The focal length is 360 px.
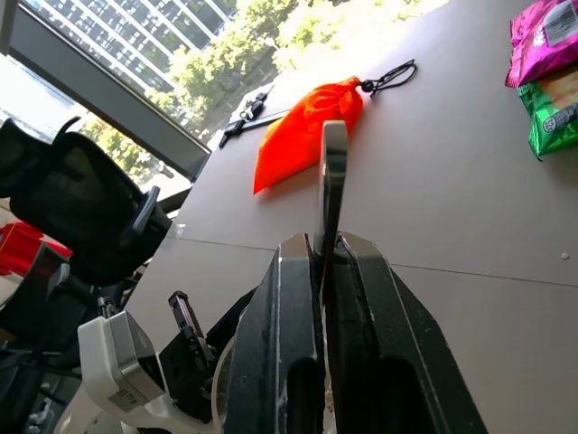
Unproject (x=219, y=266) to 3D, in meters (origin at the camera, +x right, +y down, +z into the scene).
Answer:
(-0.107, 0.065, 0.525)

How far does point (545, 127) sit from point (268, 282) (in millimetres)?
286

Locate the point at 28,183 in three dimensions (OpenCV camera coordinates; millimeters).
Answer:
(-703, -105, 923)

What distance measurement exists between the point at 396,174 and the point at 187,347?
26.6cm

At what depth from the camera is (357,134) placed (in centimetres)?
46.5

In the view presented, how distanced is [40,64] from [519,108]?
1098 millimetres

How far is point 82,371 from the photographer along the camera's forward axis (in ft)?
0.595

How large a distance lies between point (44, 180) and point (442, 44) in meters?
0.984

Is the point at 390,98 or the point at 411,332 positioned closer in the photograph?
the point at 411,332

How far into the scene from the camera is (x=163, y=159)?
1.119 m

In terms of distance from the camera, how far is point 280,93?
2.451 ft

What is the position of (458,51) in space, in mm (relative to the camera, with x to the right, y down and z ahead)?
(193, -200, 411)

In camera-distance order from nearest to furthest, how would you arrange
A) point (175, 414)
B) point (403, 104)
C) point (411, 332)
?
point (411, 332) → point (175, 414) → point (403, 104)

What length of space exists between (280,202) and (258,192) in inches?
2.04

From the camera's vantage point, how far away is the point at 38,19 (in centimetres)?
88.3

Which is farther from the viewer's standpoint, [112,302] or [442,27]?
[442,27]

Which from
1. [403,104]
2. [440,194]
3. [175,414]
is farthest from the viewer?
[403,104]

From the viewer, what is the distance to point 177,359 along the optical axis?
22.9 cm

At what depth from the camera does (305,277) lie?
70 mm

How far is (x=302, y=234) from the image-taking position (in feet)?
0.287

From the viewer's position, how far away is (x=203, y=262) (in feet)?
1.844

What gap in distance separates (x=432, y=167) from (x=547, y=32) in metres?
0.138

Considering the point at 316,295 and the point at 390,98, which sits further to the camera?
the point at 390,98
